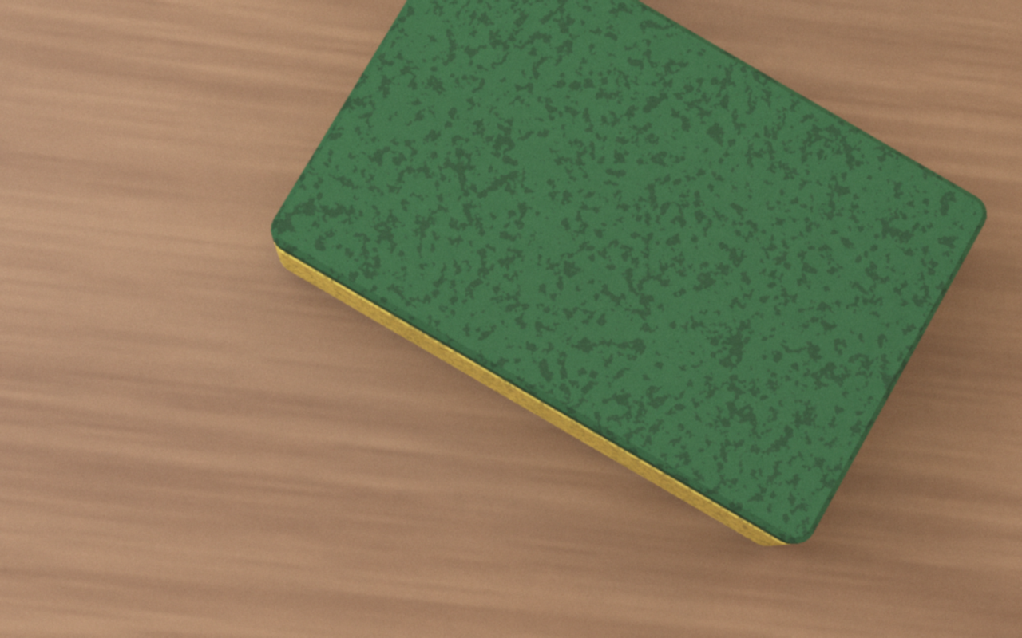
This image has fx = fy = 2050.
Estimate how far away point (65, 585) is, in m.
0.346
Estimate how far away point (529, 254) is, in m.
0.329
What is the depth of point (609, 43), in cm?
33.4
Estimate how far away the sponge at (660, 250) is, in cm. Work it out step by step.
Actual span ≈ 9.9 cm
Edges: (361, 75), (894, 386)
Span in the image = √((894 − 361)² + (386 − 75)²) = 617 px
Distance = focal length × actual span ÷ span in the image = 2050 × 9.9 ÷ 617 = 32.9 cm
